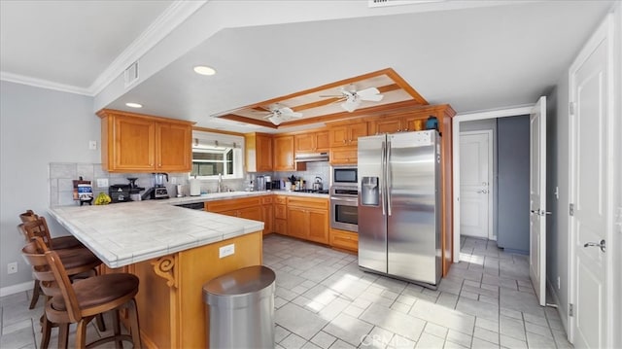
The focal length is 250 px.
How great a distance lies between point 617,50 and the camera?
1.28 meters

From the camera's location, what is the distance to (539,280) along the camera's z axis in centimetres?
247

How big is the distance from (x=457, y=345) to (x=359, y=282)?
1269 millimetres

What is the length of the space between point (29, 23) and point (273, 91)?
1.88m

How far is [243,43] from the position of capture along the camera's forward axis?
1.56 metres

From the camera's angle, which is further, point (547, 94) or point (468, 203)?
point (468, 203)

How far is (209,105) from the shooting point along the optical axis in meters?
3.08

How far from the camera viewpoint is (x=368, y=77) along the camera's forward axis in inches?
82.8

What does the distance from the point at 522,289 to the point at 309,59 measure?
133 inches

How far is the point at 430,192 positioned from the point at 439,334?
4.65 feet

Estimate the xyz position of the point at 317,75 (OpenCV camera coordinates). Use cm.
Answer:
(5, -84, 209)

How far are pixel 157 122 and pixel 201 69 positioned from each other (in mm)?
2257

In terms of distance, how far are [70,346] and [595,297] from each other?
146 inches

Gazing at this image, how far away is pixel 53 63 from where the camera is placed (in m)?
2.52

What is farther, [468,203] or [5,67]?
[468,203]

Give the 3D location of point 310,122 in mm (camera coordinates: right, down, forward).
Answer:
(-8, -914, 4281)

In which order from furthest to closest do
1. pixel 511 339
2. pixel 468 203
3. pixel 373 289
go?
1. pixel 468 203
2. pixel 373 289
3. pixel 511 339

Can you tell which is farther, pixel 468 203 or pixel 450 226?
pixel 468 203

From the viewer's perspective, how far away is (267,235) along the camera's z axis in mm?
5152

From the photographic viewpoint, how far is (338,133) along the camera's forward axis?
4152 mm

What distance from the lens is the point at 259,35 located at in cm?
147

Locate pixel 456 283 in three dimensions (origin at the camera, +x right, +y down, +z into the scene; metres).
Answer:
(1.76, 1.32, 2.98)

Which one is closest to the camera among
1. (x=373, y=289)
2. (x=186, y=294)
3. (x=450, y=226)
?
(x=186, y=294)
